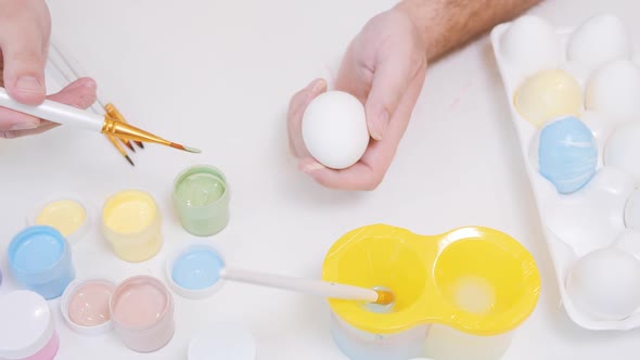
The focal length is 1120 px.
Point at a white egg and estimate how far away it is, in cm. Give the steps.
Location: (335, 129)
Edges: (330, 91), (341, 168)
Apparent size = sqrt((341 - 330)^2 + (168 - 91)^2) = 78 px
Real size: about 5.2 cm
Distance from the camera = focal length * real size / apparent size = 1120 * 5.2 / 78 = 74.7 cm
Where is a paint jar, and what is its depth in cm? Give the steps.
Location: (142, 313)
Edges: (133, 277), (152, 350)
Apparent size = sqrt((152 - 133)^2 + (350 - 277)^2) = 75 px
Real size: about 4.9 cm
Distance from the camera = focal length * real size / apparent size = 1120 * 4.9 / 75 = 73.2 cm
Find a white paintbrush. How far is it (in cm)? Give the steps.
Location: (309, 285)
Edges: (220, 272), (392, 298)
Apparent size = sqrt((392 - 220)^2 + (298 - 272)^2) = 174 px
Real size: about 10.1 cm
Distance from the camera = focal length * real size / apparent size = 1120 * 10.1 / 174 = 65.0 cm
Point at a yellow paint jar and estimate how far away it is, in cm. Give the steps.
Location: (132, 225)
Edges: (122, 191), (143, 260)
Apparent size = sqrt((143 - 122)^2 + (260 - 191)^2) = 72 px
Real size: about 4.9 cm
Distance from the camera = focal length * real size / apparent size = 1120 * 4.9 / 72 = 76.2 cm
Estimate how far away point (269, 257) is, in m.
0.77
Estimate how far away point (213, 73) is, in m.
0.87
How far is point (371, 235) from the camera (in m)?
0.72
